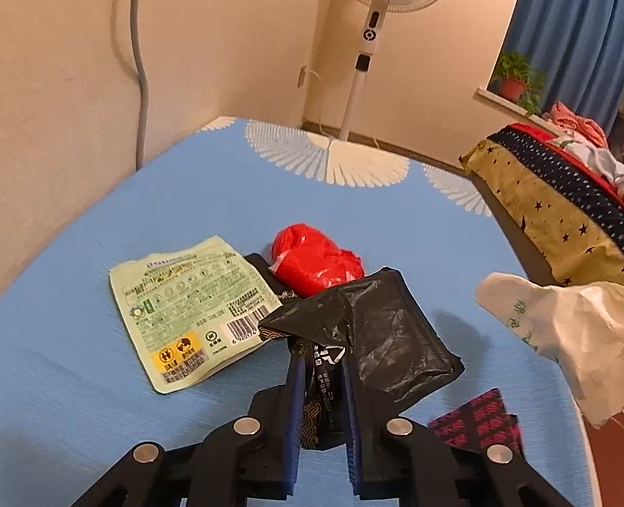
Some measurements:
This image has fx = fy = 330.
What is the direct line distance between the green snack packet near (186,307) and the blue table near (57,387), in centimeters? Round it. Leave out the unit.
10
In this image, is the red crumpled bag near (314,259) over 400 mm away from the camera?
No.
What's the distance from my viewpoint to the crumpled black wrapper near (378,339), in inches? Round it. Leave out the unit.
5
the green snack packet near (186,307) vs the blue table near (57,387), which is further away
green snack packet
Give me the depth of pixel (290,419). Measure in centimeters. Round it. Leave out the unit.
8
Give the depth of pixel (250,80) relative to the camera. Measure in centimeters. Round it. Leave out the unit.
63
